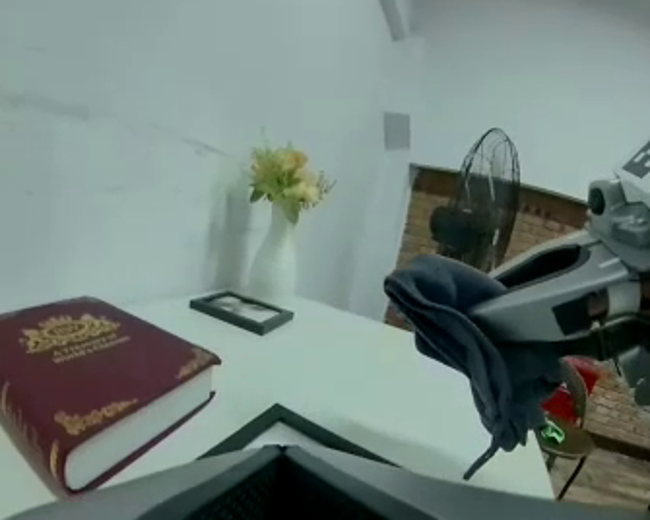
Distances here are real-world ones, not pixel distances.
Checking: how far is pixel [262, 49] from pixel [408, 338]? -> 0.705m
What distance is pixel [262, 49] from the camera at? -> 0.613m
What's the z-distance of pixel [129, 431] from the camera? -> 0.144m
